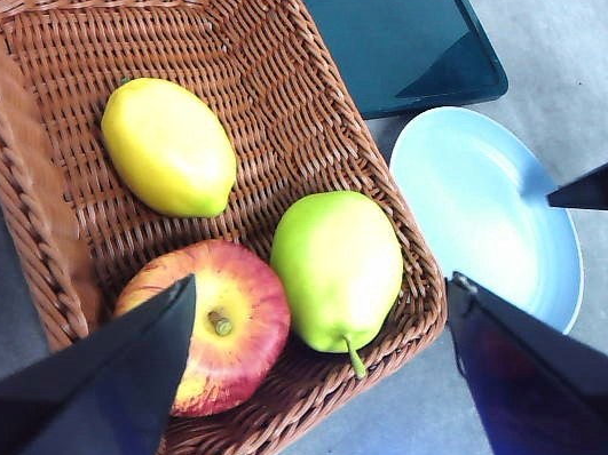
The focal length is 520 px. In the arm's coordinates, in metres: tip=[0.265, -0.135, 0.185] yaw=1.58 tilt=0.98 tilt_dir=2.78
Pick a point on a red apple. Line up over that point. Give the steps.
Red apple: pixel (218, 321)
Where the gripper would land: (160, 404)
Error right in the picture ≈ 0.004 m
Error up in the picture ≈ 0.023 m
Picture right, in the arm's axes = (cos(yaw), sin(yaw)) = (cos(1.58), sin(1.58)) = (-0.009, 1.000)
Picture up, in the arm's axes = (-sin(yaw), cos(yaw)) = (-1.000, -0.009)
Move = error right × picture right + error up × picture up = 0.004 × (-0.009, 1.000) + 0.023 × (-1.000, -0.009) = (-0.023, 0.004) m
Target = tip + move = (0.265, -0.135) + (-0.023, 0.004) = (0.242, -0.131) m
Length of the move = √((-0.023)² + 0.004²) = 0.023 m
Lined up to begin with (within 0.02 m)? 0.023 ≥ 0.02, so no
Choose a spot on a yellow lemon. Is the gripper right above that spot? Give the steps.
Yellow lemon: pixel (170, 145)
Where the gripper would land: (160, 404)
Error right in the picture ≈ -0.025 m
Error up in the picture ≈ 0.108 m
Picture right, in the arm's axes = (cos(yaw), sin(yaw)) = (cos(1.58), sin(1.58)) = (-0.009, 1.000)
Picture up, in the arm's axes = (-sin(yaw), cos(yaw)) = (-1.000, -0.009)
Move = error right × picture right + error up × picture up = -0.025 × (-0.009, 1.000) + 0.108 × (-1.000, -0.009) = (-0.108, -0.026) m
Target = tip + move = (0.265, -0.135) + (-0.108, -0.026) = (0.157, -0.161) m
Length of the move = √((-0.108)² + (-0.026)²) = 0.111 m
Lined up (within 0.02 m)? 0.111 ≥ 0.02, so no
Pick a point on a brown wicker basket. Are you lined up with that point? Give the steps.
Brown wicker basket: pixel (292, 118)
Where the gripper would land: (160, 404)
Error right in the picture ≈ 0.052 m
Error up in the picture ≈ 0.171 m
Picture right, in the arm's axes = (cos(yaw), sin(yaw)) = (cos(1.58), sin(1.58)) = (-0.009, 1.000)
Picture up, in the arm's axes = (-sin(yaw), cos(yaw)) = (-1.000, -0.009)
Move = error right × picture right + error up × picture up = 0.052 × (-0.009, 1.000) + 0.171 × (-1.000, -0.009) = (-0.171, 0.050) m
Target = tip + move = (0.265, -0.135) + (-0.171, 0.050) = (0.094, -0.085) m
Length of the move = √((-0.171)² + 0.050²) = 0.178 m
Lined up (within 0.02 m)? 0.178 ≥ 0.02, so no
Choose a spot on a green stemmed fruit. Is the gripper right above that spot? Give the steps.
Green stemmed fruit: pixel (339, 265)
Where the gripper would land: (160, 404)
Error right in the picture ≈ 0.059 m
Error up in the picture ≈ 0.055 m
Picture right, in the arm's axes = (cos(yaw), sin(yaw)) = (cos(1.58), sin(1.58)) = (-0.009, 1.000)
Picture up, in the arm's axes = (-sin(yaw), cos(yaw)) = (-1.000, -0.009)
Move = error right × picture right + error up × picture up = 0.059 × (-0.009, 1.000) + 0.055 × (-1.000, -0.009) = (-0.056, 0.059) m
Target = tip + move = (0.265, -0.135) + (-0.056, 0.059) = (0.209, -0.076) m
Length of the move = √((-0.056)² + 0.059²) = 0.081 m
Lined up (within 0.02 m)? 0.081 ≥ 0.02, so no
